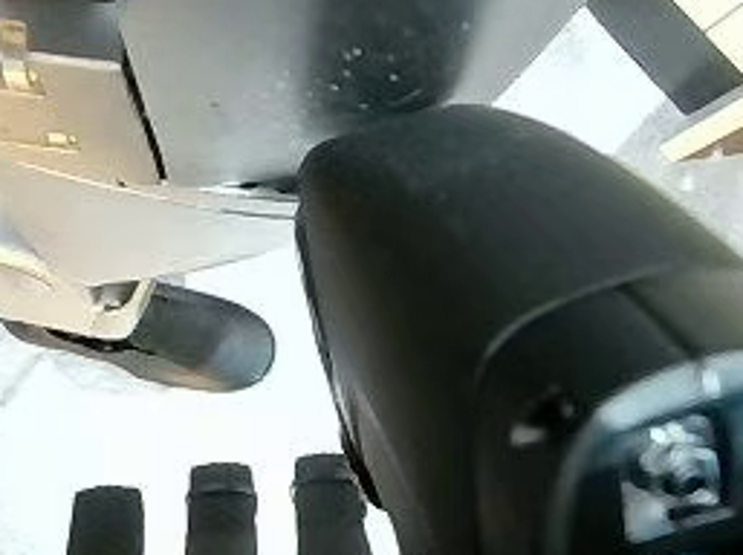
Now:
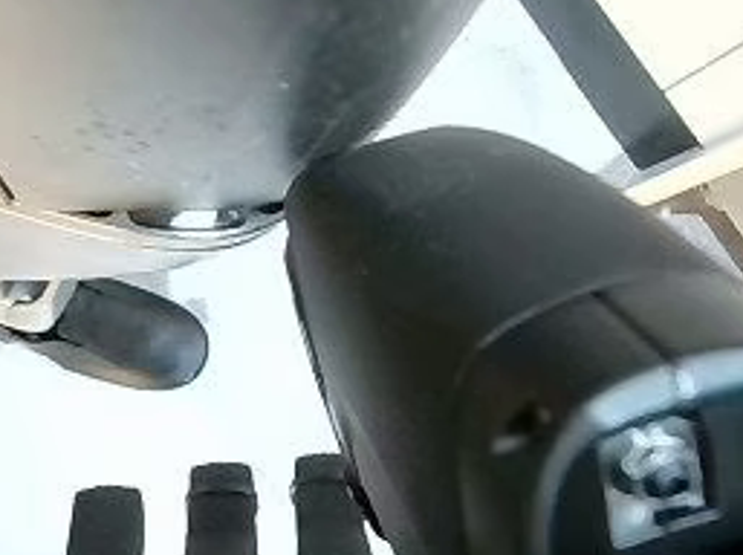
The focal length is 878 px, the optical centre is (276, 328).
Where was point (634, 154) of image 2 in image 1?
[679, 99]
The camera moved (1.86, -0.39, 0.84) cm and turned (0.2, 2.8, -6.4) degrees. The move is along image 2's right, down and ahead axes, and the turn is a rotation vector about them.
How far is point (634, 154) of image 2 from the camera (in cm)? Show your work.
Match in image 1: (679, 99)
Lens distortion: small
Corrected for the turn = (679, 99) rotated by (-0.2, -2.8, 6.4) degrees = (650, 150)
Shift in x = 650 - 634 = 16 px
Pixels from centre = 650 - 276 = 374 px
Depth = (focal length * move right - pixels from centre * move ahead) / shift = (878 * 1.86 - 374 * 0.84) / 16 = (1633.08 - 314.16) / 16 = 1318.92 / 16 = 82.4 cm
